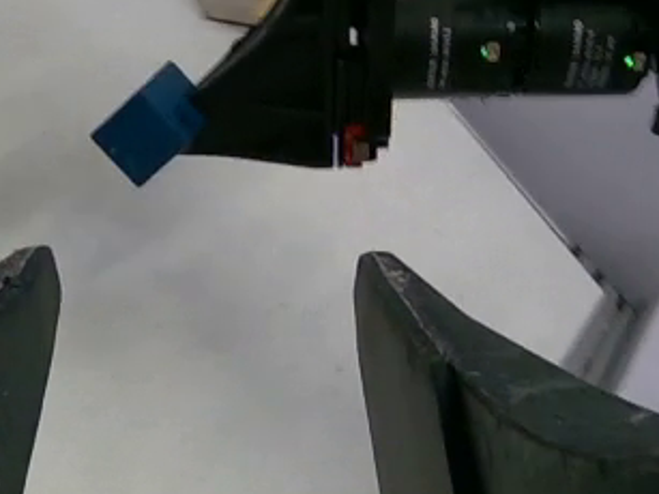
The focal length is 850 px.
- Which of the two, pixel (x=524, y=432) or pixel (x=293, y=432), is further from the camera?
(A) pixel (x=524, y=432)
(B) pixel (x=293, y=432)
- B
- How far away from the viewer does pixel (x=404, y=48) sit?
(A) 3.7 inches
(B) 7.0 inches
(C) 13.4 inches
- C
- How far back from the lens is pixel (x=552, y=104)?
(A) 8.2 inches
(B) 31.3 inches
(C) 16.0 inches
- B
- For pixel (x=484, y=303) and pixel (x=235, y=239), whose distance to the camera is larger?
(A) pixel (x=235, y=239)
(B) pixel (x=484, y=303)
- B
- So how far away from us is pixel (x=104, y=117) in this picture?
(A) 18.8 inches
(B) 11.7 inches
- A
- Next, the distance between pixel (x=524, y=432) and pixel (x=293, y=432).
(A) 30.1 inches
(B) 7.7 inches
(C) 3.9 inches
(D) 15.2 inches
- D
